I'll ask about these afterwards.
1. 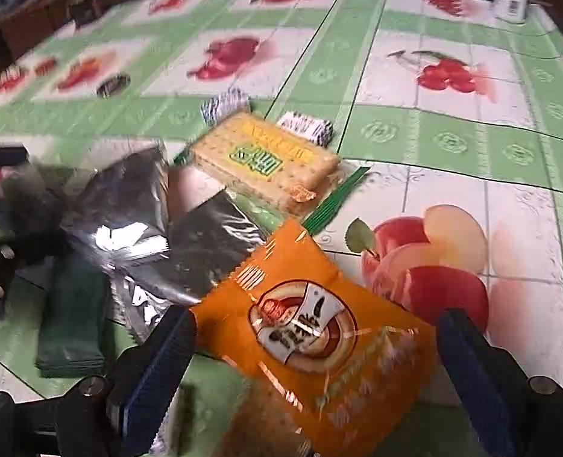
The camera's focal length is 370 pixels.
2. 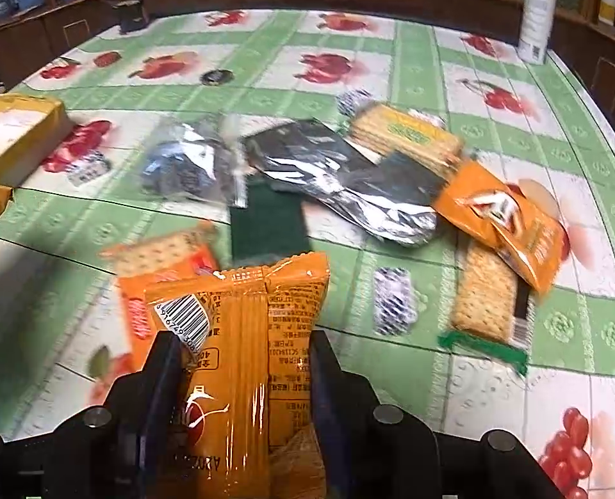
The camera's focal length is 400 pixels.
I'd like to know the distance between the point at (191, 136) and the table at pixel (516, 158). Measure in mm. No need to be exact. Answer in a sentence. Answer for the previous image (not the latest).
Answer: The straight-line distance between the point at (191, 136) and the table at pixel (516, 158) is 224 mm.
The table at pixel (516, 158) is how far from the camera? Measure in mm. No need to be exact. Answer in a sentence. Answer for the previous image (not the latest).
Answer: The camera is separated from the table at pixel (516, 158) by 202 mm.
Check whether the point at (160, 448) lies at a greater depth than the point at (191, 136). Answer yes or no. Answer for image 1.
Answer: no
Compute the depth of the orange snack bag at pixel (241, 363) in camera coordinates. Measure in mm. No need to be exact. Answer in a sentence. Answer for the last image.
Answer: The orange snack bag at pixel (241, 363) has a depth from the camera of 104 mm.
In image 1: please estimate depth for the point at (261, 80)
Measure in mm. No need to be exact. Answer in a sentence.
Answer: The camera sees the point at (261, 80) at a depth of 292 mm.
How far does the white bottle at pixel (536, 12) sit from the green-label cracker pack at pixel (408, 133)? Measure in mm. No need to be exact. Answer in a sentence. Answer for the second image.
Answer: The 3D distance between the green-label cracker pack at pixel (408, 133) and the white bottle at pixel (536, 12) comes to 367 mm.
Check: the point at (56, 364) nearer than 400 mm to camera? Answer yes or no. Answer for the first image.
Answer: yes
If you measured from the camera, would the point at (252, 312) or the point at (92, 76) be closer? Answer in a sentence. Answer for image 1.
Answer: Of the point at (252, 312) and the point at (92, 76), the camera is closer to the point at (252, 312).
